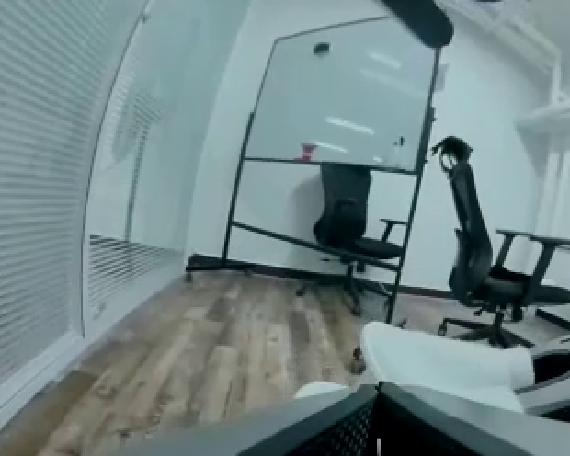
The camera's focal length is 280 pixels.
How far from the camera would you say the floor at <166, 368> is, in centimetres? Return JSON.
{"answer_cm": 81.8}

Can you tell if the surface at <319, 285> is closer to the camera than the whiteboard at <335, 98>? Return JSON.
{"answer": false}

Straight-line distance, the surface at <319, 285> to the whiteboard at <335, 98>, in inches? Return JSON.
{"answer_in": 52.1}

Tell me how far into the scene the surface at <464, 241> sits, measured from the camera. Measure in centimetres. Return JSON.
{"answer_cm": 113.3}

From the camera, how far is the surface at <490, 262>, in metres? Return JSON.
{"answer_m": 0.992}

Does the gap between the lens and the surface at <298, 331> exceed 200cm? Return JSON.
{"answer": false}

